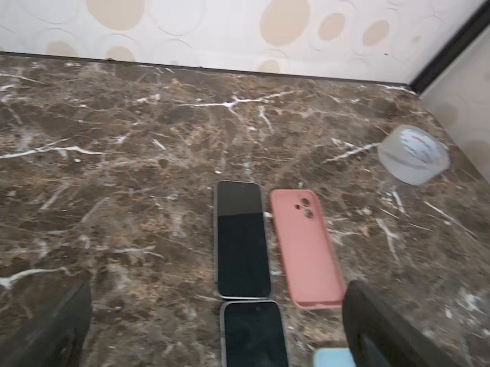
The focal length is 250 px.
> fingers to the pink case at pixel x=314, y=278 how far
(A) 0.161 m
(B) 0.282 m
B
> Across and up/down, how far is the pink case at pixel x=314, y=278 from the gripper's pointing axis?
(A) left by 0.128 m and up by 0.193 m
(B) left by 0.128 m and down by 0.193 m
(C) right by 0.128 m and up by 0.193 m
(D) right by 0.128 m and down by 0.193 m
D
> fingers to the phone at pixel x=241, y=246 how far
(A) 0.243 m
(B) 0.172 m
A
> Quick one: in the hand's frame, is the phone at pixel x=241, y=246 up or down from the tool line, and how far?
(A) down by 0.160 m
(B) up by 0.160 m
A
